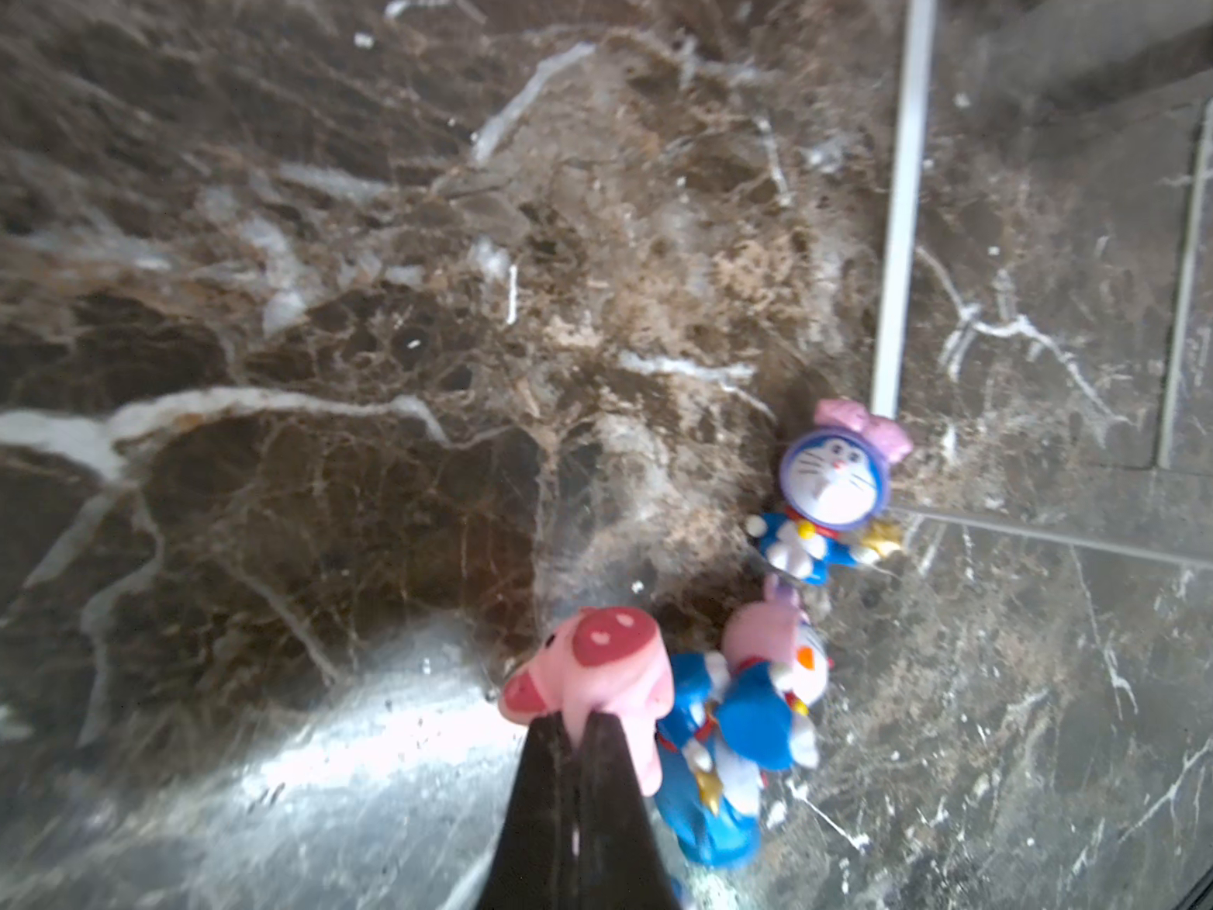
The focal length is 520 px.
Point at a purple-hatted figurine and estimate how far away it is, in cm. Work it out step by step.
Position in the image: (834, 468)
Edges: (796, 579), (888, 420)
Size in the image = sqrt((888 - 796)^2 + (579 - 420)^2) = 184 px
Real size ≈ 5.1 cm
Distance = focal length * real size / size in the image = 520 * 5.1 / 184 = 14.4 cm
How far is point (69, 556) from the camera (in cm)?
8.9
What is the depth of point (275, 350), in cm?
10.0
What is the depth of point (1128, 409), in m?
0.291
